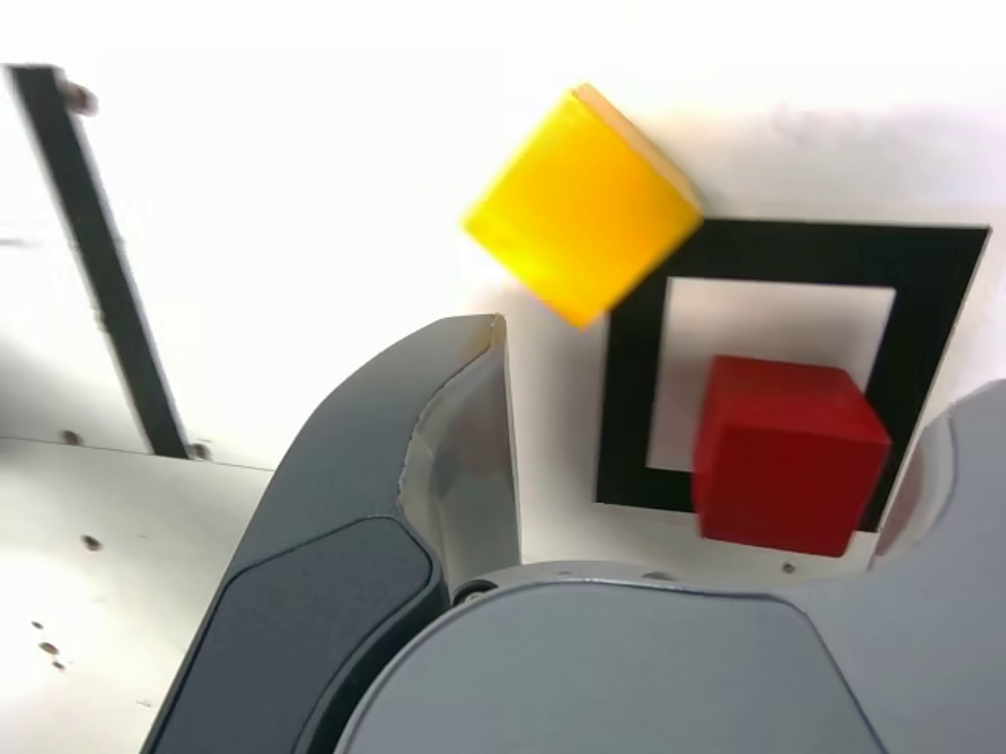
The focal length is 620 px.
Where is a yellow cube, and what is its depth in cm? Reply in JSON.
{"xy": [591, 208], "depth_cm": 13.8}
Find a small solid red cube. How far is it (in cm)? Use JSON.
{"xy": [791, 446], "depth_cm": 15.6}
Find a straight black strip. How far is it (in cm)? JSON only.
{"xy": [36, 82], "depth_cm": 19.2}
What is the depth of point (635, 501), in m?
0.224
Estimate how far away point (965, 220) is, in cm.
16.0
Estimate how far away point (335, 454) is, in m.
0.086
